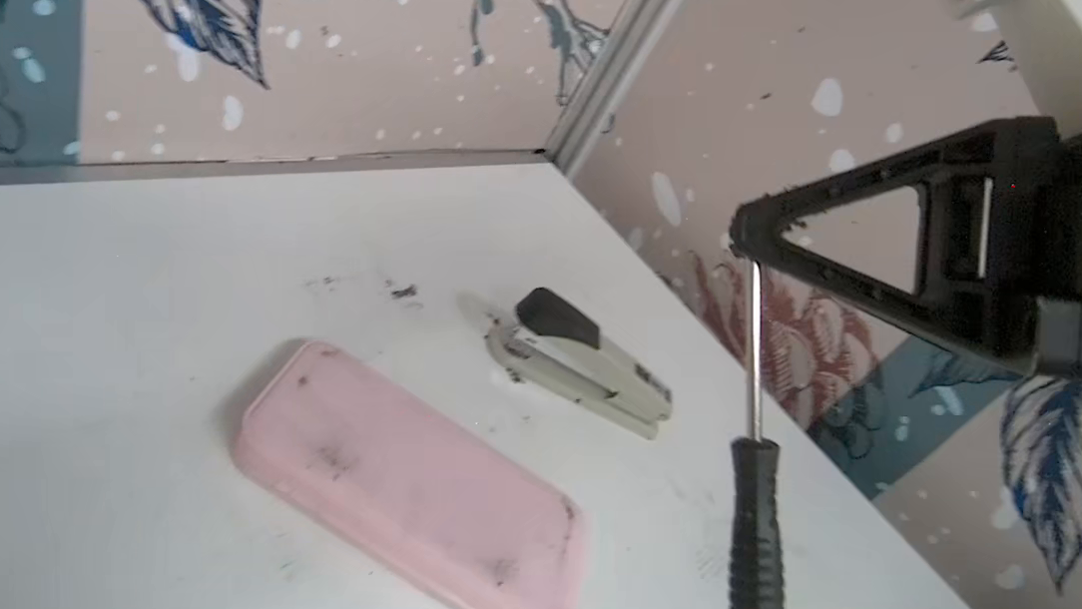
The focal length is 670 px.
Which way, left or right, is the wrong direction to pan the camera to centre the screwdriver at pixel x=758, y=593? left
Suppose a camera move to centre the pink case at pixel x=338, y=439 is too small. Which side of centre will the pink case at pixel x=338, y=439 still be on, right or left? left
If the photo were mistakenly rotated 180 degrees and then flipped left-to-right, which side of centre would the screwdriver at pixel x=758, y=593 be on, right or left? right
